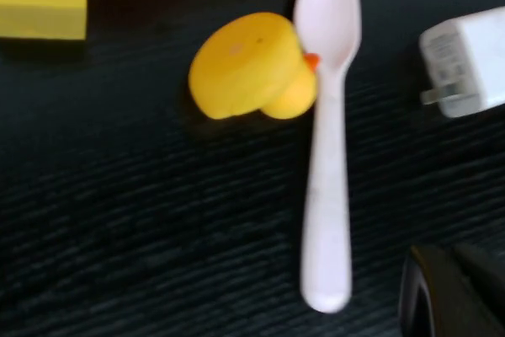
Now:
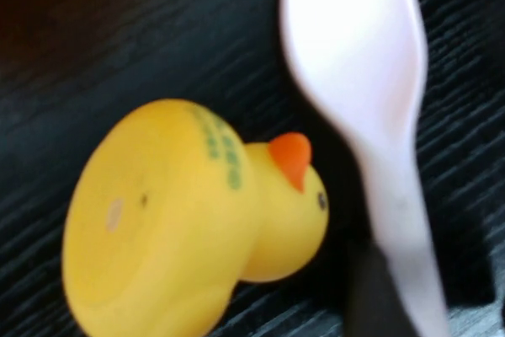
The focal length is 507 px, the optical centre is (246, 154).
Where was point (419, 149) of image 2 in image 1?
[346, 117]
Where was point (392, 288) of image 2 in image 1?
on the gripper
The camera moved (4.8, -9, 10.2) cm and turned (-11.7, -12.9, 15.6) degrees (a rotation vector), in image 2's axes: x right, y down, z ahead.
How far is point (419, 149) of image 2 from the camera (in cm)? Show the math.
In image 1: (346, 117)
Lens distortion: small
Corrected for the turn = (346, 117) rotated by (11.7, 12.9, -15.6) degrees = (448, -42)
Disparity in y = -42 - 149 = -191 px
Pixels from centre = -42 - 154 = -196 px
Depth = (focal length * move down - pixels from centre * move ahead) / disparity = (507 * (-9) - (-196) * 10.2) / (-191) = (-4563 - (-1999.2)) / (-191) = -2563.8 / (-191) = 13.4 cm
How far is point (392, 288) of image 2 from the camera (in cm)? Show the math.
In image 1: it moves with the camera, so can't triangulate
Estimated depth ~ 8.9 cm
